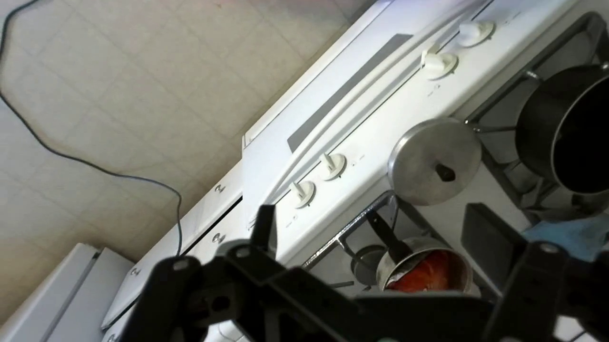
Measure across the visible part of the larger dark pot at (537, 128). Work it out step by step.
True size ≈ 16.8 cm
Endpoints: (562, 71), (562, 186)
Size in pixels = 186 - 71 = 115 px
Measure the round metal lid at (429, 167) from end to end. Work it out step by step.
True size ≈ 15.0 cm
Endpoints: (408, 202), (459, 120)
Size in pixels = √((459 - 408)² + (202 - 120)²) = 97 px
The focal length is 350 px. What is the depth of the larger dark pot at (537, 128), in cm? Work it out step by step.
Depth = focal length · true size / size in pixels = 350 · 16.8 / 115 = 51.1 cm
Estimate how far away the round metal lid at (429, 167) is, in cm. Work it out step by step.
Depth = focal length · true size / size in pixels = 350 · 15.0 / 97 = 54.1 cm
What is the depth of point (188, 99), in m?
1.365
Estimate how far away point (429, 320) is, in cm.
8.6
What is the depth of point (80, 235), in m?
1.512
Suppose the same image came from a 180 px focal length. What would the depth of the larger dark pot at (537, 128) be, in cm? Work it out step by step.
Depth = focal length · true size / size in pixels = 180 · 16.8 / 115 = 26.3 cm
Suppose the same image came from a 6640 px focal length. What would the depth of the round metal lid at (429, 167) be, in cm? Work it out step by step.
Depth = focal length · true size / size in pixels = 6640 · 15.0 / 97 = 1026.8 cm
